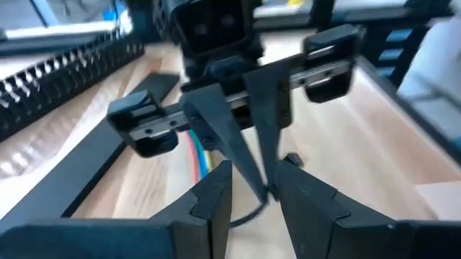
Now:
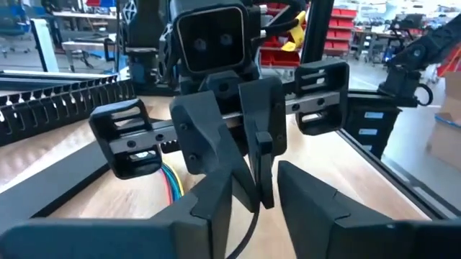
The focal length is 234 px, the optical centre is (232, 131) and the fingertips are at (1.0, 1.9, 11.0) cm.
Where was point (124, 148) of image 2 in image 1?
[143, 135]
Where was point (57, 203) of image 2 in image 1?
[96, 177]
